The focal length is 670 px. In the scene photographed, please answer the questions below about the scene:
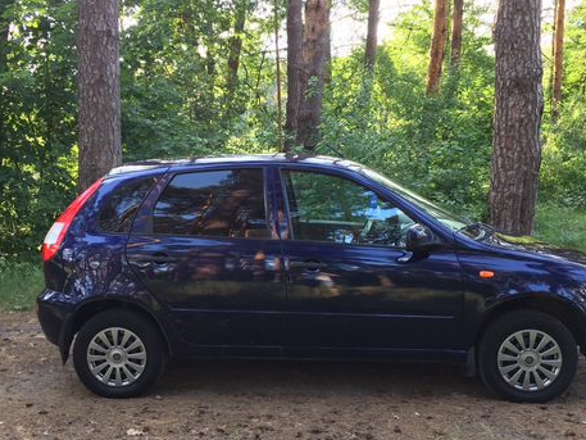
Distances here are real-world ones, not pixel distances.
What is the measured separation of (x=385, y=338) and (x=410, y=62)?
98.5 ft

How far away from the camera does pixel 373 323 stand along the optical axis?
5061 mm

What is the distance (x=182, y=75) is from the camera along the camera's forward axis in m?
14.1

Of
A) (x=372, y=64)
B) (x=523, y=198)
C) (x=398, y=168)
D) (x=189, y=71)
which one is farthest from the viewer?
(x=372, y=64)

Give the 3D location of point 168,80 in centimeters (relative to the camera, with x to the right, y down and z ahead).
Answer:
(-244, -274, 1323)

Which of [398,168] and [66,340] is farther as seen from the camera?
[398,168]

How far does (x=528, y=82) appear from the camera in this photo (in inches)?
314

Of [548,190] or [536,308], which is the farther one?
[548,190]

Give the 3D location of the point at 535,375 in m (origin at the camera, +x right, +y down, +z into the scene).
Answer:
(1.81, 1.16, 5.06)

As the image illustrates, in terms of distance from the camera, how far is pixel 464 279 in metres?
5.00

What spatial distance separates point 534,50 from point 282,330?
4884mm

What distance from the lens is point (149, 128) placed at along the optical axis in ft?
39.8

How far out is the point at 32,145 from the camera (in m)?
12.1

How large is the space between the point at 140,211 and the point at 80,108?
14.4 feet

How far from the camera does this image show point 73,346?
17.2 feet

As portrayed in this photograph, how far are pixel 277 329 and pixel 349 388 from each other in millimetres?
846

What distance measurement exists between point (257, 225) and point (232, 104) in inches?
443

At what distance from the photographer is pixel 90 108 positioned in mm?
9017

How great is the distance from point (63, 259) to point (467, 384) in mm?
3403

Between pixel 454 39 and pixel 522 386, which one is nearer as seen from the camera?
pixel 522 386

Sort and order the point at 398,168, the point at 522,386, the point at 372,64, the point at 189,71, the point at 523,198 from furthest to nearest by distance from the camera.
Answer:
1. the point at 372,64
2. the point at 189,71
3. the point at 398,168
4. the point at 523,198
5. the point at 522,386

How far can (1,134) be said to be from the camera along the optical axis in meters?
11.9

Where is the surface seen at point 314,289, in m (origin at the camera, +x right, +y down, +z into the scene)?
(0.16, 0.52, 5.06)
